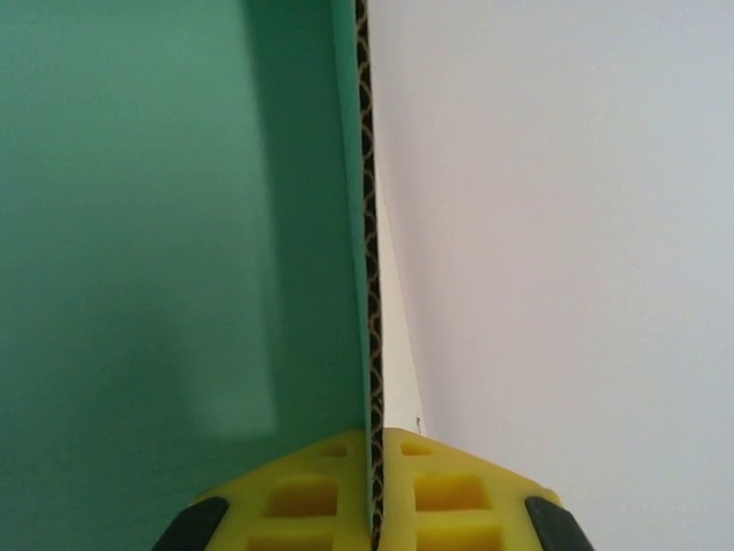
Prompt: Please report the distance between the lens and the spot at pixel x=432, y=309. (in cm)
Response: about 52.1 centimeters

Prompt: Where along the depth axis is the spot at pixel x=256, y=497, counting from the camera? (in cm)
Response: about 6.4 centimeters

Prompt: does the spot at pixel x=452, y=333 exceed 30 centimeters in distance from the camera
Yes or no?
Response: yes

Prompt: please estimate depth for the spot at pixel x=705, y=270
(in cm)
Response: about 41.2 centimeters

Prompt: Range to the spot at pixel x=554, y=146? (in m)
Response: about 0.443 meters

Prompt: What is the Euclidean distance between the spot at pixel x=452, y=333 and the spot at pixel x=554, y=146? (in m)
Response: about 0.227 meters

